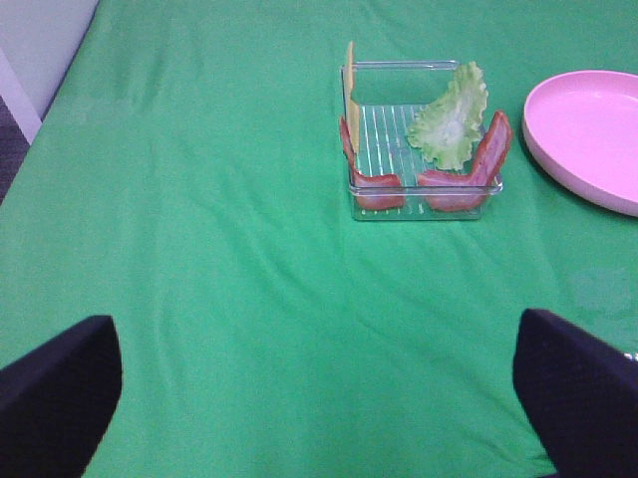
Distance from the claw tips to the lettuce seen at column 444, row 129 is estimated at 44 cm.
